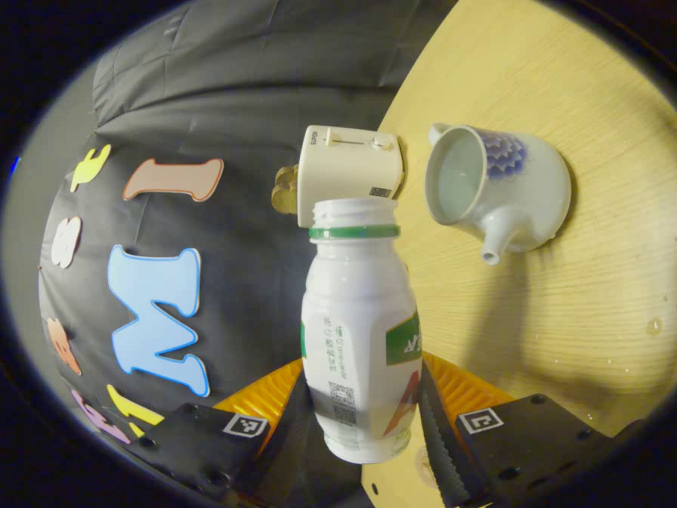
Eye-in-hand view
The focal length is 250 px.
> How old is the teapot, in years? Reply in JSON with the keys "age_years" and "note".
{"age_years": null, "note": "The photo can't show how old it is."}
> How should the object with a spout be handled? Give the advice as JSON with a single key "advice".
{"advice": "Hold it steadily and keep it upright, since it has no lid on and may be fragile; set it down gently and avoid knocking the spout."}
> Given 4 centimeters, is the open teapot seen at (496,187) nearer the camera than that? Write 1 for yes and 0 for no.
0
> Estimate depth: the spot at (408,339).
9.3 centimeters.
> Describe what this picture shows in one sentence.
A gripper with orange fingers holds an open white plastic bottle, with a lidless teapot on a wooden surface, a small toaster-like object and colorful letter shapes on dark fabric around it.
> How far off is the spot at (453,264) from whoever took this picture?
23.5 centimeters.
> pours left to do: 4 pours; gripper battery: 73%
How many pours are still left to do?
There are 4 pours left to do.
